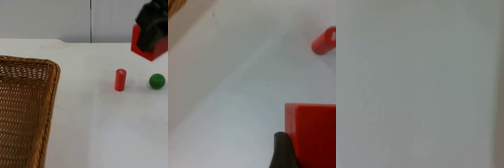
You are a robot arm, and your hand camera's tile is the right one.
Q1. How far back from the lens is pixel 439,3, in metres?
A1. approximately 0.207 metres

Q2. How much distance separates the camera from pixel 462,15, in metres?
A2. approximately 0.215 metres

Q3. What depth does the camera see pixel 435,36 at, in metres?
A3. approximately 0.214 metres

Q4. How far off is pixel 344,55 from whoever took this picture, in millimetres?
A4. approximately 201 millimetres

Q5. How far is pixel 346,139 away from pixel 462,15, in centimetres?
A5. approximately 10.1 centimetres

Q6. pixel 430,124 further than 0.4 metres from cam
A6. nope

